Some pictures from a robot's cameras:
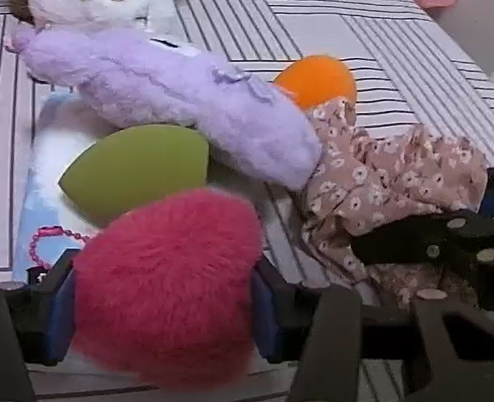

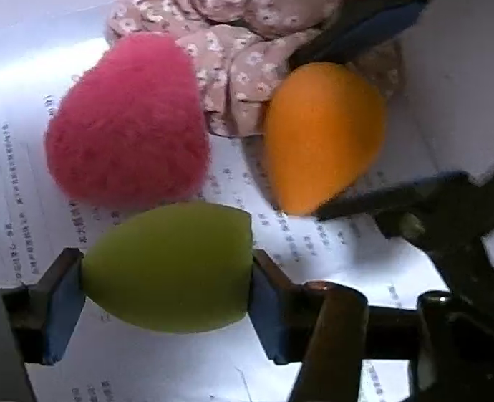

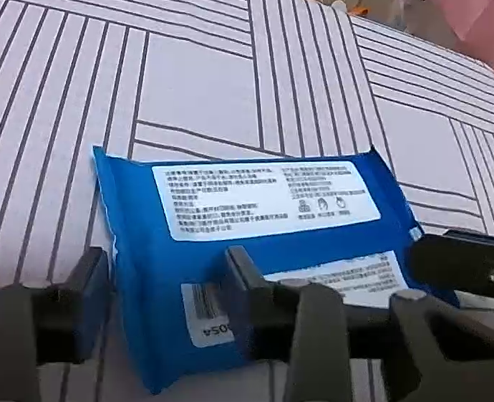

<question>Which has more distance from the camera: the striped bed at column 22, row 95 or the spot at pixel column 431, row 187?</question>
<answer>The spot at pixel column 431, row 187.</answer>
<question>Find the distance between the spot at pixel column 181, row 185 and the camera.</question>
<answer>7.7 in.</answer>
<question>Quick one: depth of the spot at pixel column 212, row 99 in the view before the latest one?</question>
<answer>7.6 in.</answer>
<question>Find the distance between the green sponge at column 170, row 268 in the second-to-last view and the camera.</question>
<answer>5.5 in.</answer>
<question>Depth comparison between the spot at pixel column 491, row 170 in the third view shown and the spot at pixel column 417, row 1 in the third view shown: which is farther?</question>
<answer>The spot at pixel column 417, row 1 in the third view shown.</answer>
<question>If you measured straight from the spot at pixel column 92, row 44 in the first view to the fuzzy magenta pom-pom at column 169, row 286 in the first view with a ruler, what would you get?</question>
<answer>3.9 in.</answer>
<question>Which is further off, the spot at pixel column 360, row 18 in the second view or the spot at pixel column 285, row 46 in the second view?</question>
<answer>The spot at pixel column 285, row 46 in the second view.</answer>
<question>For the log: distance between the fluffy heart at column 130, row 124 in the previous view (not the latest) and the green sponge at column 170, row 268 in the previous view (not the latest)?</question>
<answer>2.3 in.</answer>
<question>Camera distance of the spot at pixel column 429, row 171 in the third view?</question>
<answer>10.7 in.</answer>
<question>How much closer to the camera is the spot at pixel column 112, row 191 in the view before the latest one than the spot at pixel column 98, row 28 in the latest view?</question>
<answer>2.4 in.</answer>
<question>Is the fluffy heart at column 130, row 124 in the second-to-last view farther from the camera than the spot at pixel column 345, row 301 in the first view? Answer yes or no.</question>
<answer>Yes.</answer>
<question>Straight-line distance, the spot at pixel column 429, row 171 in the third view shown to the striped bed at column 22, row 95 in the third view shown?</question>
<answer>8.0 in.</answer>
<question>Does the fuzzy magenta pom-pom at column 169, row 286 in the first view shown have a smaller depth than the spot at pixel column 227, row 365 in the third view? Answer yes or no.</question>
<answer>Yes.</answer>
